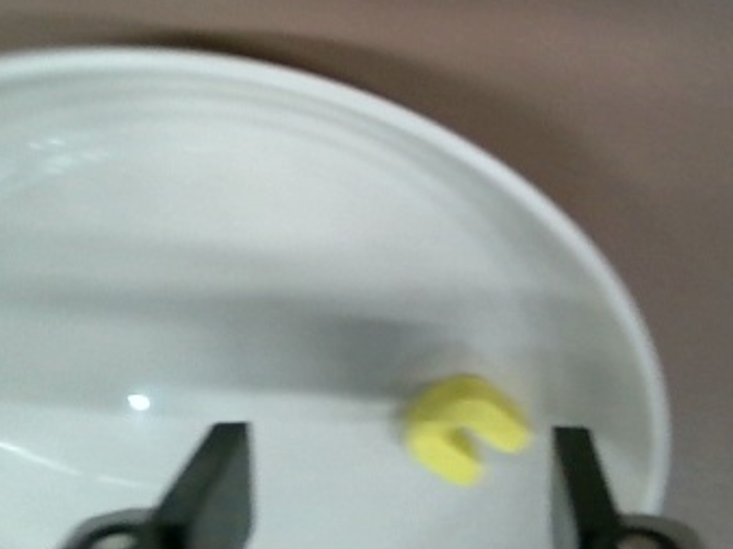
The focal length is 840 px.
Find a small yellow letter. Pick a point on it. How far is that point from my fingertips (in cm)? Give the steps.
Where the fingertips would meet: at (405, 469), depth ≈ 16.4 cm
Small yellow letter: at (467, 428), depth ≈ 19.7 cm
Ahead = object depth - fingertip depth = 19.7 - 16.4 = 3.3 cm
Right of the fingertips ≈ 1.2 cm
Down from the fingertips ≈ 0.2 cm
Distance = sqrt(ahead^2 + right^2 + down^2) = sqrt(3.3^2 + 1.2^2 + 0.2^2) = 3.5 cm
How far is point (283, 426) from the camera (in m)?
0.19
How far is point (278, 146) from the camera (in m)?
0.16
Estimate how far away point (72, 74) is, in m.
0.14
